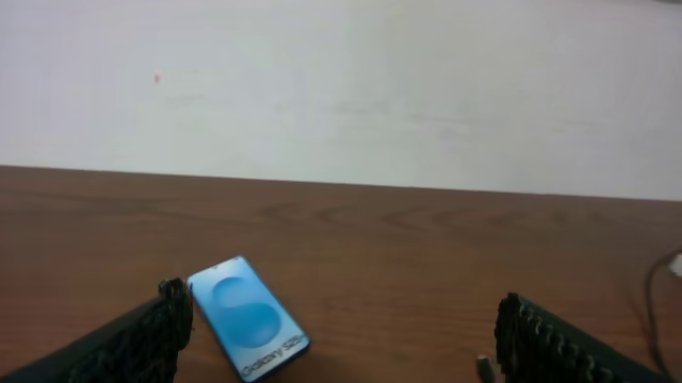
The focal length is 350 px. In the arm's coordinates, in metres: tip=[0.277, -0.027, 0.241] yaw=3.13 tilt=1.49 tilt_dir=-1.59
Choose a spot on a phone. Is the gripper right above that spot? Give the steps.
Phone: at (261, 336)
Where the gripper would land: below the image
Gap right in the image ≈ -0.055 m
Gap up in the image ≈ 0.163 m
Image right, in the arm's axes = (cos(yaw), sin(yaw)) = (cos(3.13), sin(3.13)) = (-1.000, 0.012)
Image up, in the arm's axes = (-sin(yaw), cos(yaw)) = (-0.012, -1.000)
Move = gap right × image right + gap up × image up = -0.055 × (-1.000, 0.012) + 0.163 × (-0.012, -1.000) = (0.053, -0.164) m
New position = tip + move = (0.277, -0.027) + (0.053, -0.164) = (0.330, -0.191) m
Length of the move = √(0.053² + (-0.164)²) = 0.172 m
Lined up (within 0.02 m)? 0.172 ≥ 0.02, so no
